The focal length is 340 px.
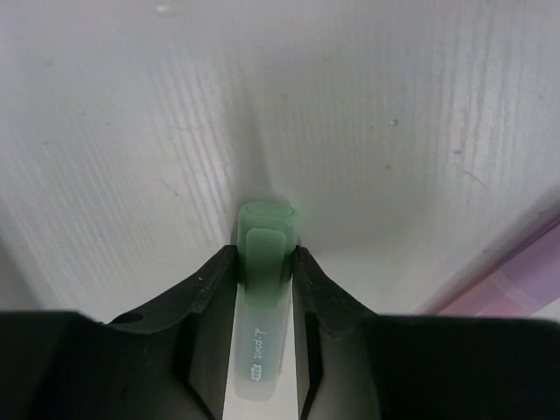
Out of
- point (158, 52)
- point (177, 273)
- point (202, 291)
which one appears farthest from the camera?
point (177, 273)

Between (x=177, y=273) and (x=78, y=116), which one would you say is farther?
(x=177, y=273)

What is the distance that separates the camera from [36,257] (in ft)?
0.544

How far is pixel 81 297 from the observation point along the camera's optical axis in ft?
0.577

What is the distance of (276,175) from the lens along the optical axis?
0.136m

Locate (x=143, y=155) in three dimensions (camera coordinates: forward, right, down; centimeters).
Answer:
(13.6, -5.3, -2.4)

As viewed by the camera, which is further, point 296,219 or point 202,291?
point 296,219

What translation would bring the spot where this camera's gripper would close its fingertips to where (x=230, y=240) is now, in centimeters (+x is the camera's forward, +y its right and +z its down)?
(0.2, -1.5, -0.6)

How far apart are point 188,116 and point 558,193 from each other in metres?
0.144

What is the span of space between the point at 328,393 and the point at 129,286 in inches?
5.36

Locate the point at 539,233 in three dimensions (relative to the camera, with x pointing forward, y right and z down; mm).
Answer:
(137, 107, 7)

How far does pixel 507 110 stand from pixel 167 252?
14.7 centimetres

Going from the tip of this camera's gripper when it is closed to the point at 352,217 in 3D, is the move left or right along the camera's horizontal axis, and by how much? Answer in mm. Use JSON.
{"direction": "right", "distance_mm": 37}

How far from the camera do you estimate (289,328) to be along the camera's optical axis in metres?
0.173

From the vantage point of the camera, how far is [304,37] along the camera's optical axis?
0.112 m

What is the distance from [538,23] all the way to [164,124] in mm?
129

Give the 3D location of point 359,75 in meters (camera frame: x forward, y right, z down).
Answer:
(0.116, 0.028, -0.048)

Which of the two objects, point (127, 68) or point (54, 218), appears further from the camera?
point (54, 218)

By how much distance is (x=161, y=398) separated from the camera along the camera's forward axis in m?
0.060

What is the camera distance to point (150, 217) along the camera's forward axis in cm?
14.9

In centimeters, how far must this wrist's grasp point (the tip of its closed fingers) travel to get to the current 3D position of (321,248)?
2.5

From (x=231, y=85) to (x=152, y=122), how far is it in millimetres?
34

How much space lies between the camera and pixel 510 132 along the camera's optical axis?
121 millimetres

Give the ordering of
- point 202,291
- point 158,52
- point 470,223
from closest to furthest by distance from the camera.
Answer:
point 202,291
point 158,52
point 470,223

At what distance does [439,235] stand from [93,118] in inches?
5.78

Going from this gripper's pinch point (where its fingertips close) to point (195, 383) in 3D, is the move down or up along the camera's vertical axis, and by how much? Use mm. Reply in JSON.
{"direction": "down", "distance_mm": 20}

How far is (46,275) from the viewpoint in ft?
0.560
